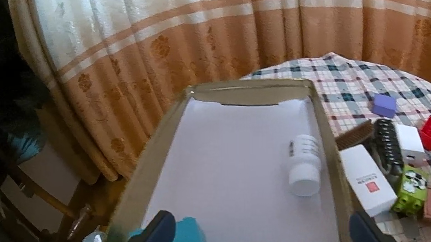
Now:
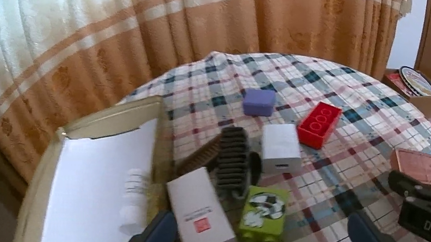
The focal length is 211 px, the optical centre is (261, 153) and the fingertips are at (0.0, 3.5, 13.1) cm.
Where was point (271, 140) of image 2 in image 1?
[404, 136]
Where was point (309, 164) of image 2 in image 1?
[424, 160]
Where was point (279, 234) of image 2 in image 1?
[423, 201]
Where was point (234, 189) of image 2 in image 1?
[397, 164]
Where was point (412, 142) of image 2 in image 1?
out of view
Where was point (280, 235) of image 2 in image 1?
[424, 202]
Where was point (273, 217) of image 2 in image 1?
[421, 188]
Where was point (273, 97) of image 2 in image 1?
[396, 104]
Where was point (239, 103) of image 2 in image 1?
[365, 102]
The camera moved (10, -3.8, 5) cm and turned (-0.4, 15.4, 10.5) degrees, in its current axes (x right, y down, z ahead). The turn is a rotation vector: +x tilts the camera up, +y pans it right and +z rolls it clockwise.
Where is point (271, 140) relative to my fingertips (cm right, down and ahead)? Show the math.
Match in image 1: (404, 136)
Lens distortion: too large to triangulate
Depth by eye ~ 21.6 cm
Right of the camera = (x - centre x) * depth / focal length = (271 - 261) * 21.6 / 211 = 1.0 cm
Down from the camera = (y - centre y) * depth / focal length = (140 - 153) * 21.6 / 211 = -1.3 cm
From the fingertips = (right, down, depth) - fingertips = (1.0, -1.3, 21.6) - (0.0, 3.5, 13.1) = (1.0, -4.8, 8.5) cm
Between the fingers? no
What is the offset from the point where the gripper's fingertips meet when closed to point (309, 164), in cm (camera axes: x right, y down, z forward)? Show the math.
Match in image 1: (424, 160)
Lens distortion: too large to triangulate
Depth by eye ~ 21.9 cm
Right of the camera = (x - centre x) * depth / focal length = (309 - 261) * 21.9 / 211 = 5.0 cm
Down from the camera = (y - centre y) * depth / focal length = (164 - 153) * 21.9 / 211 = 1.1 cm
From the fingertips = (right, down, depth) - fingertips = (5.0, 1.1, 21.9) - (0.0, 3.5, 13.1) = (5.0, -2.4, 8.8) cm
Between the fingers? no
